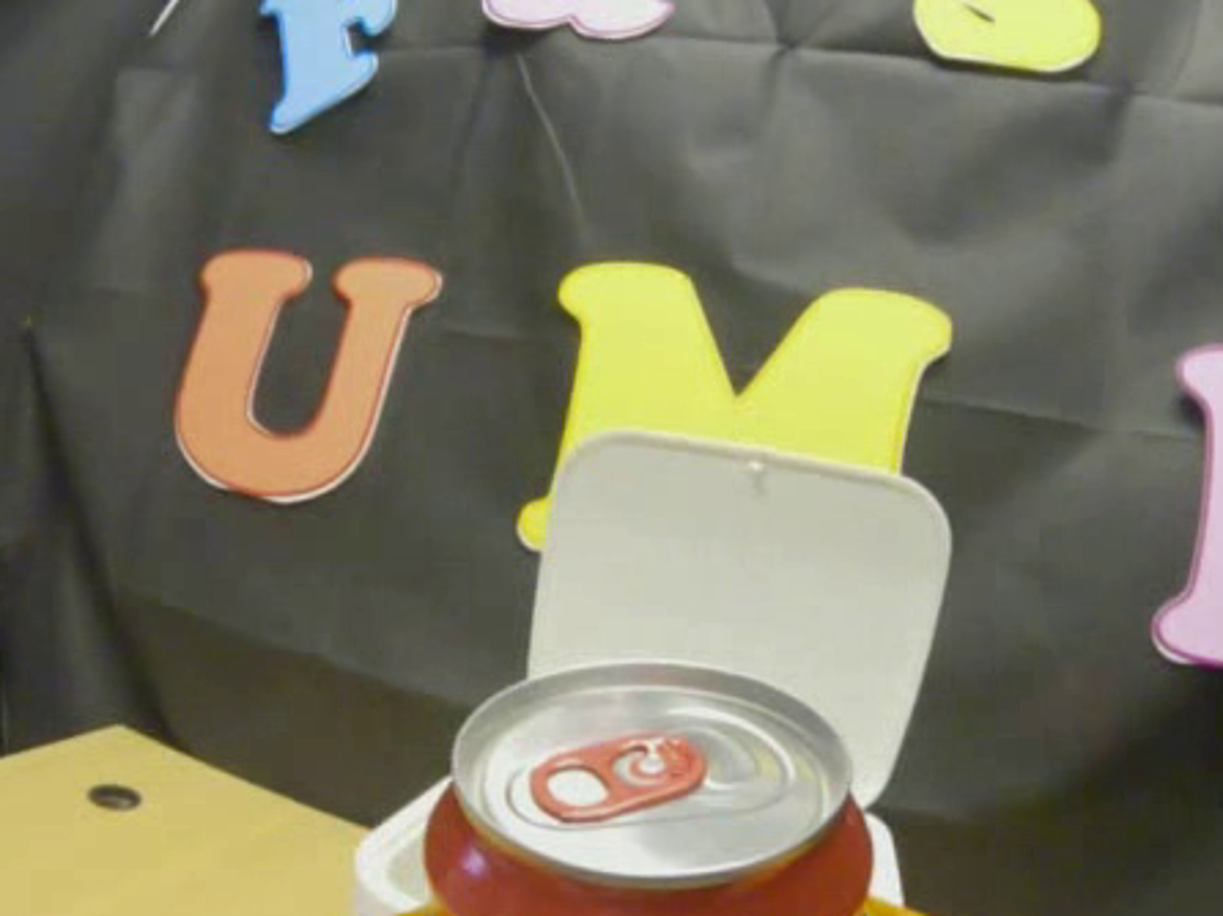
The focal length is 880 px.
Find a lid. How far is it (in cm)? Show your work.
Position in the image: (747, 560)
Opposite edges: (547, 543), (927, 651)
Apparent size = sqrt((927 - 547)**2 + (651 - 543)**2) = 395 px
Physical size ~ 19.5 cm
Distance from the camera = focal length * physical size / apparent size = 880 * 19.5 / 395 = 43.4 cm
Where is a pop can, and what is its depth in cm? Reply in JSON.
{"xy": [651, 857], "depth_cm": 9.3}
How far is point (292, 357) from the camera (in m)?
0.876
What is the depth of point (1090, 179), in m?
0.673
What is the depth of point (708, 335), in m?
0.760
